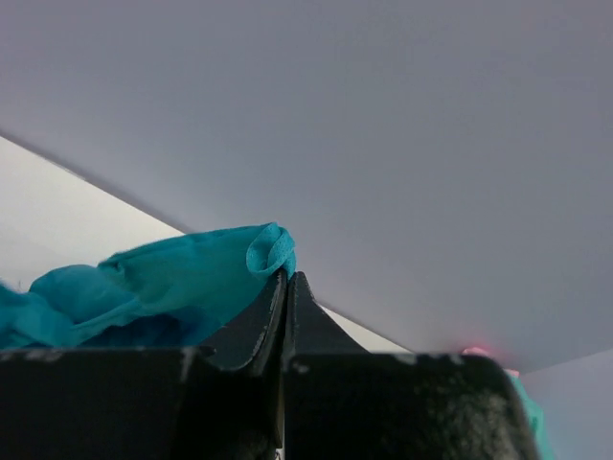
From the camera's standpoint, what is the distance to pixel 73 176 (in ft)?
1.87

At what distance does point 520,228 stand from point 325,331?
0.54 metres

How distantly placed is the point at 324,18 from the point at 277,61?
67mm

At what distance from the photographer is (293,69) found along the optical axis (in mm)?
412

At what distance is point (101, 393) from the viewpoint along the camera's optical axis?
3.1 cm

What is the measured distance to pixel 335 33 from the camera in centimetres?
37.8

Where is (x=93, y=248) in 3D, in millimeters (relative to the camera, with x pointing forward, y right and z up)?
(531, -300, -20)

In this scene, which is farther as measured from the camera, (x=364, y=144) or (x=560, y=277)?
(x=560, y=277)

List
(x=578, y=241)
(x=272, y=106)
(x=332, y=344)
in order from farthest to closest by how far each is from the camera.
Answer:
(x=578, y=241), (x=272, y=106), (x=332, y=344)

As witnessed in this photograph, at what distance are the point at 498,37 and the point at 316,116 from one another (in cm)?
20.2

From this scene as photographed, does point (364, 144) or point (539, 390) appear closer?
point (364, 144)

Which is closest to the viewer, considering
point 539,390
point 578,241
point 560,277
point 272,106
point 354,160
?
point 272,106

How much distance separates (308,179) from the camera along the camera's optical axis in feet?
1.72

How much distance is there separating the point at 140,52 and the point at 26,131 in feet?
0.80

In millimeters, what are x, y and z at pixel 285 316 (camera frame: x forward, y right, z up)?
(105, -5, -23)

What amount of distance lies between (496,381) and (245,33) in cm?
43.0

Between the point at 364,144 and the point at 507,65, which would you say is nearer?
the point at 507,65

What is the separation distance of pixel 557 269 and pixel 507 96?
0.33m

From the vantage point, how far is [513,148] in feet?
1.46

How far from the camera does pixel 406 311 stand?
28.85 inches

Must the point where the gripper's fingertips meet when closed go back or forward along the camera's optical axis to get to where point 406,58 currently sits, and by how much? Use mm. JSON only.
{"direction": "forward", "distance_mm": 237}

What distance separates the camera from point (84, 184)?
0.57 meters

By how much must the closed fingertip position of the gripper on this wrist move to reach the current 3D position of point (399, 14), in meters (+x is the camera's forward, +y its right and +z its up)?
(0.208, 0.096, 0.227)

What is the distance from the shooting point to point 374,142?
0.47 metres

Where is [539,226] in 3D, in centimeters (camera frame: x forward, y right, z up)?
(52.9, 33.3, 1.1)

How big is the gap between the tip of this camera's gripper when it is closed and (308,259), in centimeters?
50.6

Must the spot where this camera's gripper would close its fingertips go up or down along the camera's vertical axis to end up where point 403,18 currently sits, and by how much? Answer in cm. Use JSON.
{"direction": "up", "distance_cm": 22.5}
